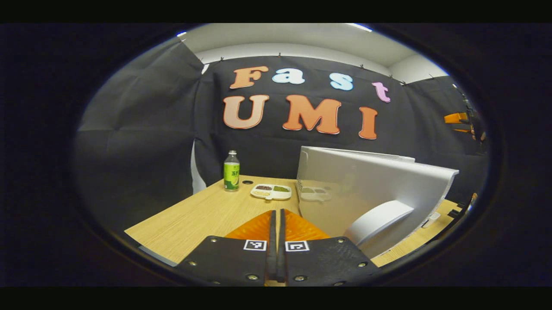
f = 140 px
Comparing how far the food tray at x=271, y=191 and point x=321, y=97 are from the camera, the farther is point x=321, y=97.
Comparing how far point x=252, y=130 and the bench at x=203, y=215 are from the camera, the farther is point x=252, y=130.
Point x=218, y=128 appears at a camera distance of 930 millimetres.
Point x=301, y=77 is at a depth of 832 millimetres.
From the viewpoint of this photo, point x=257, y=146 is 905 millimetres away.
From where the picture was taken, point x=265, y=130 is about 880 millimetres away.
